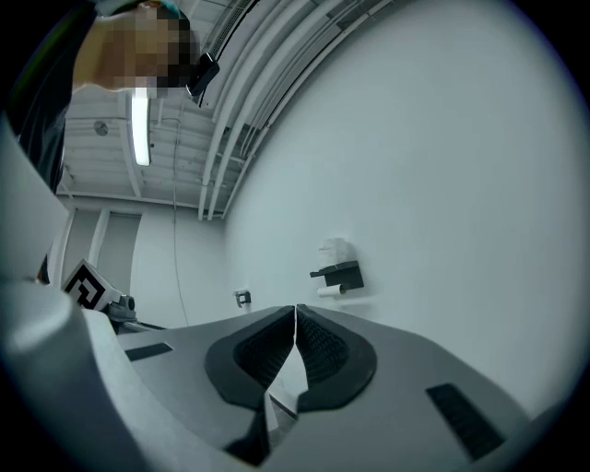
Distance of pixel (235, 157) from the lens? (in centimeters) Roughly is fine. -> 148
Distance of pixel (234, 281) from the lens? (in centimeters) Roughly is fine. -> 170
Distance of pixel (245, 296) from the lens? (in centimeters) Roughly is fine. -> 123
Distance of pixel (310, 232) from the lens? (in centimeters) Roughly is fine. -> 69
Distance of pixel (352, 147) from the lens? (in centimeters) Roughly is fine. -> 52
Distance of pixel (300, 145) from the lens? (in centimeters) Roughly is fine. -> 82
